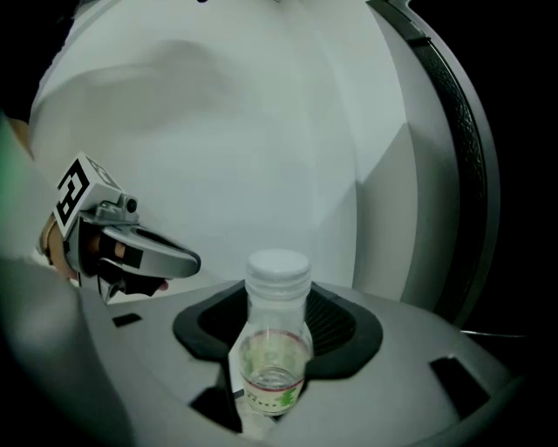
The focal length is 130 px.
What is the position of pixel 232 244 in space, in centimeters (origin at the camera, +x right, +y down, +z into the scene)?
(-10.9, 6.0, 30.1)

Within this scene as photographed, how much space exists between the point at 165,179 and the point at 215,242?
6.62 inches

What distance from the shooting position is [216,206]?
0.274 meters

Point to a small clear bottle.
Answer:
(273,349)

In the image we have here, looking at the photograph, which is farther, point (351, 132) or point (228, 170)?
point (351, 132)

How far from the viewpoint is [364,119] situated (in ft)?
1.098

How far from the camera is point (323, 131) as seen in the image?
0.396m

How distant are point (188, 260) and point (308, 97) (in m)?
0.643

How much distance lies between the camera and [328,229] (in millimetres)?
439

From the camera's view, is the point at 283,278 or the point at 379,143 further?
the point at 379,143

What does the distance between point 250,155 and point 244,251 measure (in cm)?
24.4

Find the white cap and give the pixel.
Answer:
(278, 266)

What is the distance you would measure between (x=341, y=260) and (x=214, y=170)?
45.5 cm

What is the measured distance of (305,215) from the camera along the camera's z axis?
1.468 ft

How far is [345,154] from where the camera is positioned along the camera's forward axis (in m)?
0.355

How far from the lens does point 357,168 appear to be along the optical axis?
1.188 feet

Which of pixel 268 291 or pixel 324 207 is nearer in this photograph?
pixel 268 291

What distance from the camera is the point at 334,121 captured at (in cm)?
36.0

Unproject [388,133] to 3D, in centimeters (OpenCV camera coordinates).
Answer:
(34.1, -26.4, 29.2)
